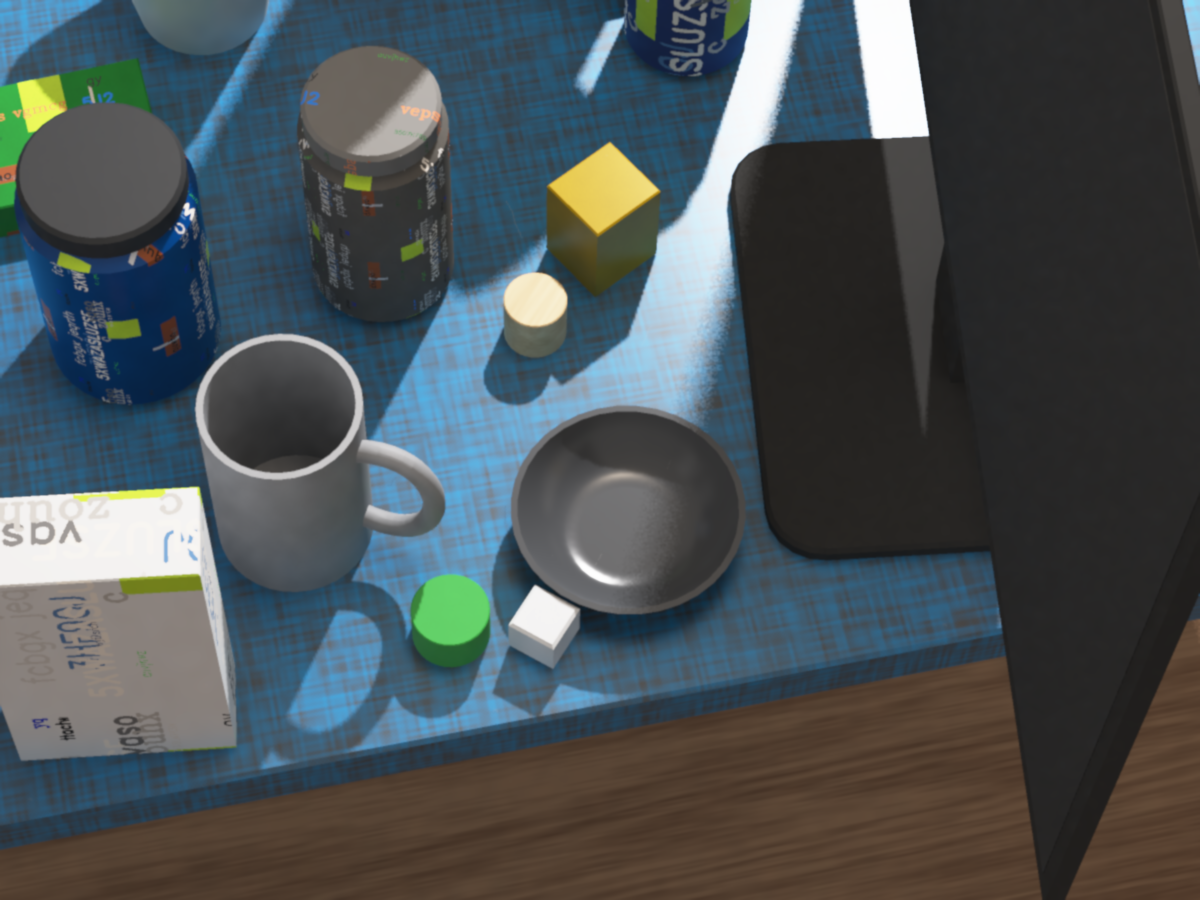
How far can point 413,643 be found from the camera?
4.415 ft

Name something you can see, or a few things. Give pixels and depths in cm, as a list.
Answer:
- bowl [628, 509]: 137.5 cm
- jar [377, 183]: 132.0 cm

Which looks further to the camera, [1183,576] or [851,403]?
[851,403]

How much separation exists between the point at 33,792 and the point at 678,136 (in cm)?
44.0

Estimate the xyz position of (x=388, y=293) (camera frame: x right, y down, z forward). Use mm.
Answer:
(-96, -71, 1395)

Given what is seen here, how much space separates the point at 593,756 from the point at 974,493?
644mm

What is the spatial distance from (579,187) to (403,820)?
66.4 centimetres

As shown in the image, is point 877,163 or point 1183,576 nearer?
point 1183,576

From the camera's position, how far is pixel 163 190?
129.1cm

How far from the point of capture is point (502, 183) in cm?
146.2

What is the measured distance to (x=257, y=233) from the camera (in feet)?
4.742

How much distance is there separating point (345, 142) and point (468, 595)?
0.202m

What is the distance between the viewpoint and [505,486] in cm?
138.4

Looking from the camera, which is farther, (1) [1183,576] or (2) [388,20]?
(2) [388,20]

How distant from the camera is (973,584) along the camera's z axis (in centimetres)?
136.5

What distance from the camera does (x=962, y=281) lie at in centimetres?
130.0

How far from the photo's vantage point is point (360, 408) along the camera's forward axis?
128.0 cm

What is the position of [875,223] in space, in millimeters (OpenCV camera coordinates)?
(129, -106, 1443)
